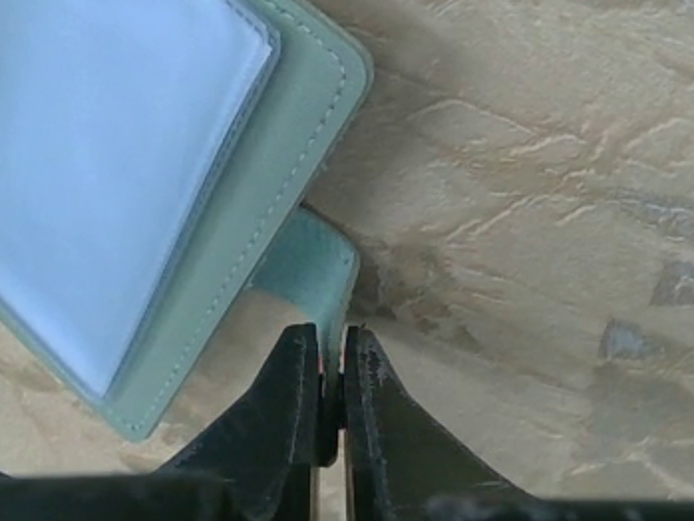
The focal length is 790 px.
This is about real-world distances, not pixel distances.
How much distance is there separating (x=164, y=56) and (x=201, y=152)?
1.5cm

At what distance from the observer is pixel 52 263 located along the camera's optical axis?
0.497ft

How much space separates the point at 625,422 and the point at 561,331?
2.4 centimetres

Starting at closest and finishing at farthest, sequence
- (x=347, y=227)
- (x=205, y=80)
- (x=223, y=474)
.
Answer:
1. (x=223, y=474)
2. (x=205, y=80)
3. (x=347, y=227)

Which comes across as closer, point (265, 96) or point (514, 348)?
point (265, 96)

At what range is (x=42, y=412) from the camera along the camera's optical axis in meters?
0.207

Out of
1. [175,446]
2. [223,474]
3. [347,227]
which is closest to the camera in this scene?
[223,474]

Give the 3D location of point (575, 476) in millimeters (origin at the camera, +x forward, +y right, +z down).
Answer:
(164, 48, 45)

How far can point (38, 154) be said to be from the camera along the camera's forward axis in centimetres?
14.2

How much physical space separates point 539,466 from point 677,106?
8.1 cm

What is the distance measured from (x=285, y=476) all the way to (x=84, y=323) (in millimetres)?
87

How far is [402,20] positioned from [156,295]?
2.54 inches

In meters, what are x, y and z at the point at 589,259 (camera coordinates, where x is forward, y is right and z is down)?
(0.140, 0.043, 0.000)

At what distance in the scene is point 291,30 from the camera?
112 millimetres

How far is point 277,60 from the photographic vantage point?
112mm

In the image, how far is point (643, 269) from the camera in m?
0.138

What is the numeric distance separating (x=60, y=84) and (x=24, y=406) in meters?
0.109

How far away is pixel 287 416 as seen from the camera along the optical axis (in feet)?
0.324

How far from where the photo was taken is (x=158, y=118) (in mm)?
124

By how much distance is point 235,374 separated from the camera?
0.179 m

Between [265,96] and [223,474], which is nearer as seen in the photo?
[223,474]

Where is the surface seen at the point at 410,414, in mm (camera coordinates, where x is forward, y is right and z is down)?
(100, 8, 20)

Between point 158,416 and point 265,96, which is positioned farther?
point 158,416
